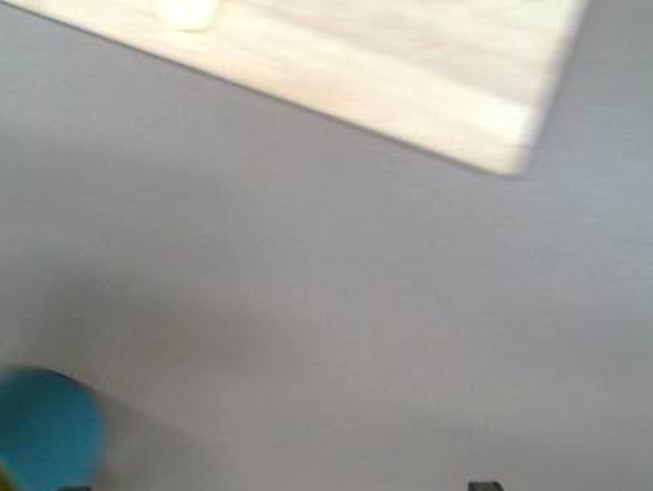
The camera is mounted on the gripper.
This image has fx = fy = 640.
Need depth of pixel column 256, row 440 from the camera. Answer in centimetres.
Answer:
36.3 centimetres
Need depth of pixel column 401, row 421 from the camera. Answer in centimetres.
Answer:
36.1 centimetres
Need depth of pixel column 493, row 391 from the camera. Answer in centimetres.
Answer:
35.9 centimetres
